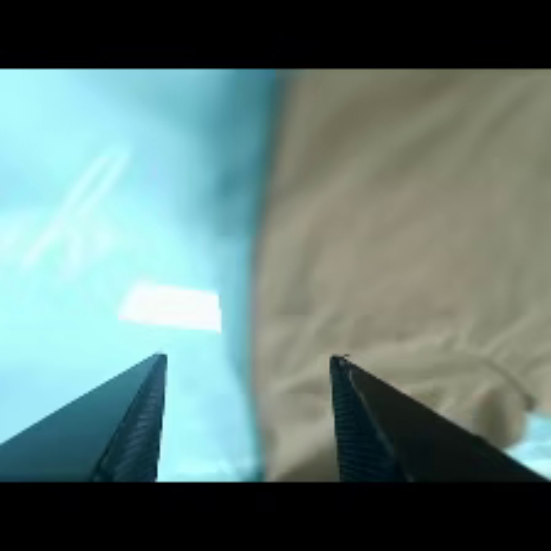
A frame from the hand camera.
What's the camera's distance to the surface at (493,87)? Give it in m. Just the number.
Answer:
0.23
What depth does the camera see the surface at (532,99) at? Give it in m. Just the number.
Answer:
0.24
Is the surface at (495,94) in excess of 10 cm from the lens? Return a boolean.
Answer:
True
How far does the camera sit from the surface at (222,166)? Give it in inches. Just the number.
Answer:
8
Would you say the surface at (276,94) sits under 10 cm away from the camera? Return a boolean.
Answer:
False
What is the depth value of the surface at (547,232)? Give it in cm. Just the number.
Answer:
30
